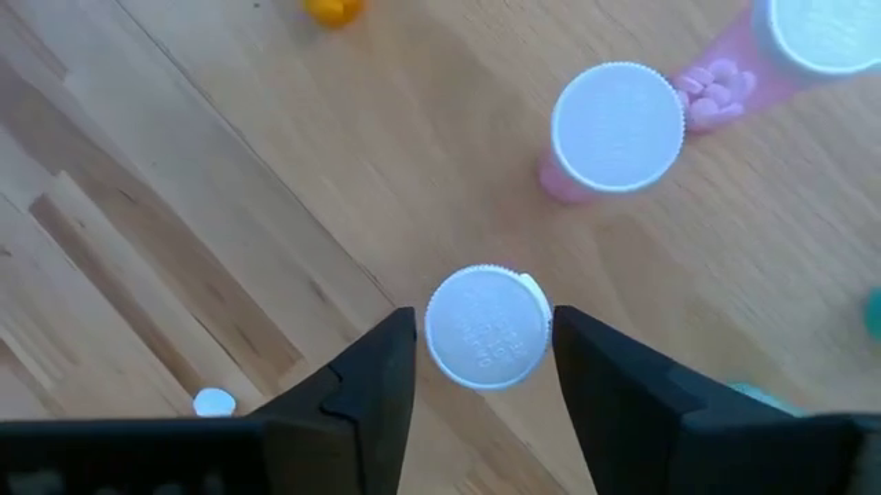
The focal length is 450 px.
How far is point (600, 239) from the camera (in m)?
0.15
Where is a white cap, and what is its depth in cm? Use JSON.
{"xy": [487, 315], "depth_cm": 9.2}
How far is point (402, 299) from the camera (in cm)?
15.9
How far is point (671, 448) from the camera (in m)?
0.06
